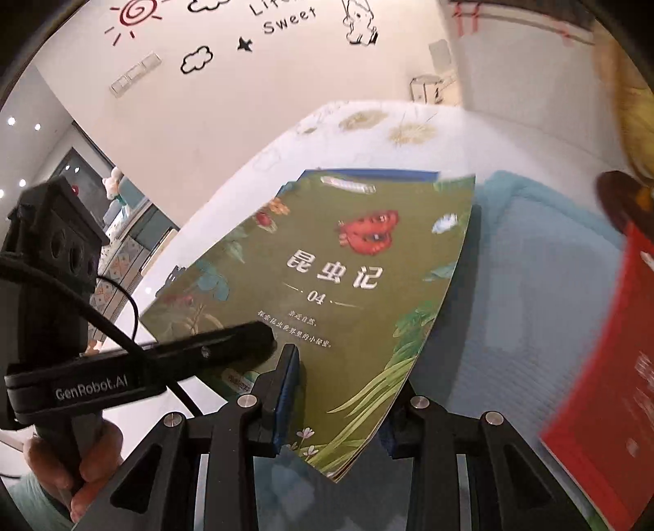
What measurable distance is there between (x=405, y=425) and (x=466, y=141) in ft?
1.00

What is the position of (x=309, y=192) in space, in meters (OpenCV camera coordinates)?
(-0.016, -0.081, 0.207)

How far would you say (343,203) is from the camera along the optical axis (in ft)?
0.62

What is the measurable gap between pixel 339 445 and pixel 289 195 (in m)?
0.19

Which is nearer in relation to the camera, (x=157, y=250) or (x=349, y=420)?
(x=349, y=420)

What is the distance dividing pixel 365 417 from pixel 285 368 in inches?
1.46

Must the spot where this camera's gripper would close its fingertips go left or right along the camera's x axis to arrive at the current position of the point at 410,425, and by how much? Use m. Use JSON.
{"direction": "right", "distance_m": 0.026}

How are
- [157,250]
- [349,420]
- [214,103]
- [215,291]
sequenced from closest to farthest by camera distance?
[349,420] → [215,291] → [214,103] → [157,250]

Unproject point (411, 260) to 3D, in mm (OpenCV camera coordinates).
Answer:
(48, -15, 138)

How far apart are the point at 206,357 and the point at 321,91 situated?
60.97 inches

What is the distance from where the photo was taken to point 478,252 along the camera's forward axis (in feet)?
0.51

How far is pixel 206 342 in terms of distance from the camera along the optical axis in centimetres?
10.4

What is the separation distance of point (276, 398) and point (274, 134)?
136.6 cm

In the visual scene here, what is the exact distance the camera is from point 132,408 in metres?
0.22

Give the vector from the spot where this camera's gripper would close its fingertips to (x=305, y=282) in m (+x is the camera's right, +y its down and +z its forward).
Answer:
(-0.015, -0.039, 0.022)

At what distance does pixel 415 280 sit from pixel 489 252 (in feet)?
0.24

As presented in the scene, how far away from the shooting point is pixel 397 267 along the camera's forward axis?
13.9cm

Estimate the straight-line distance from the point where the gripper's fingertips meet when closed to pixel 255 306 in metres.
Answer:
0.05

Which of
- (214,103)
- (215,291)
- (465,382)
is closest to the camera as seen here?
(465,382)

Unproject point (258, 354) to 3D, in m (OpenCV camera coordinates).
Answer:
(-0.035, 0.034, 0.120)

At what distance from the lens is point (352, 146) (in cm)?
29.8

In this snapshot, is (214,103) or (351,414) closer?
(351,414)

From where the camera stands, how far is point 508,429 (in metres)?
0.05

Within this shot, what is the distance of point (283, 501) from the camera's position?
117 millimetres

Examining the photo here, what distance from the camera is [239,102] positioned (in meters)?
0.92

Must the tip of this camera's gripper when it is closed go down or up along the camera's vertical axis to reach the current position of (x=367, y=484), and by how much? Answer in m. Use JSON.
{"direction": "down", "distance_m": 0.075}

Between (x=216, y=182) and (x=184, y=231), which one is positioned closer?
(x=184, y=231)
